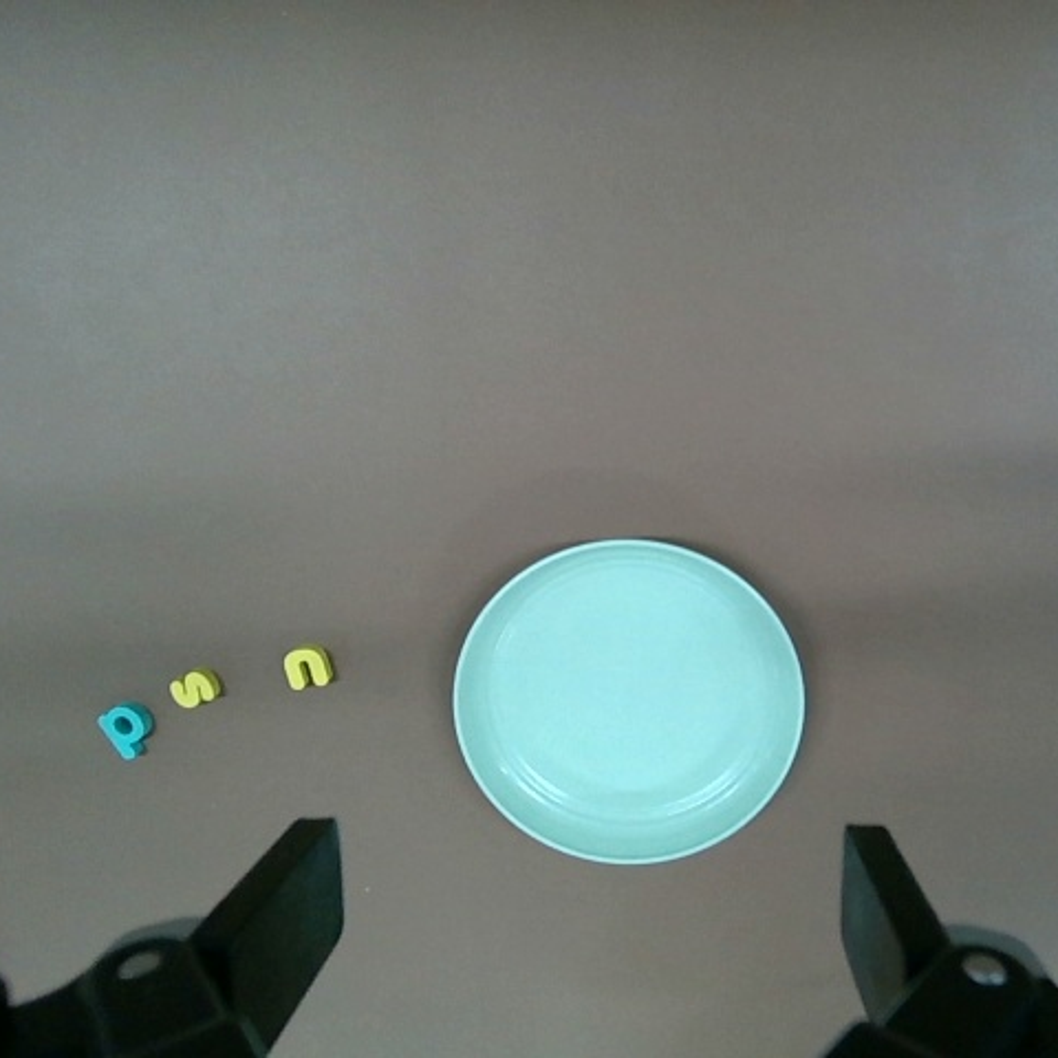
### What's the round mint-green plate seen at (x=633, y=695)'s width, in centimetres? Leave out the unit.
19.8

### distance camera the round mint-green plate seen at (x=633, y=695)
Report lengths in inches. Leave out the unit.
19.7

